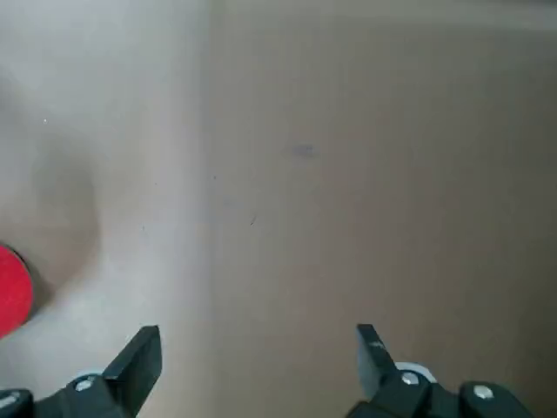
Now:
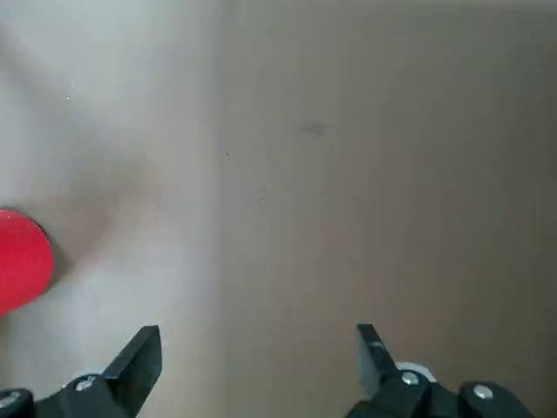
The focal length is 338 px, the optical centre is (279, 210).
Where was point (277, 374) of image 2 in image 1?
[270, 390]
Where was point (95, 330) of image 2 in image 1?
[82, 355]
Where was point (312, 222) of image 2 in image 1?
[302, 240]
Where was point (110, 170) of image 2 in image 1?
[90, 191]
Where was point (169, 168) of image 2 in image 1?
[153, 188]
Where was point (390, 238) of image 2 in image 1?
[381, 253]
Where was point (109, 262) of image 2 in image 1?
[94, 286]
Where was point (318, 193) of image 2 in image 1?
[307, 210]
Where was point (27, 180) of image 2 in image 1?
[1, 204]
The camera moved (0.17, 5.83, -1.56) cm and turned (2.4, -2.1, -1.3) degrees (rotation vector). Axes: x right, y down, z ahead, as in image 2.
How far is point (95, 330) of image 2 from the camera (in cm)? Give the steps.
In image 1: (82, 355)
Lens distortion: small
With the camera's turn undone = (82, 355) rotated by (-2.4, 2.1, 1.3) degrees = (91, 364)
Disparity in y = 364 - 330 = 34 px
Pixels from centre = 364 - 210 = 154 px
Depth = (focal length * move down - pixels from centre * move ahead) / disparity = (338 * 5.83 - 154 * (-1.56)) / 34 = (1970.54 - (-240.24)) / 34 = 2210.78 / 34 = 65.0 cm
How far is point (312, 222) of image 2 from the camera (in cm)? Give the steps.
In image 1: (302, 240)
Lens distortion: small
With the camera's turn undone = (302, 240) rotated by (-2.4, 2.1, 1.3) degrees = (314, 255)
Disparity in y = 255 - 222 = 33 px
Pixels from centre = 255 - 210 = 45 px
Depth = (focal length * move down - pixels from centre * move ahead) / disparity = (338 * 5.83 - 45 * (-1.56)) / 33 = (1970.54 - (-70.2)) / 33 = 2040.74 / 33 = 61.8 cm
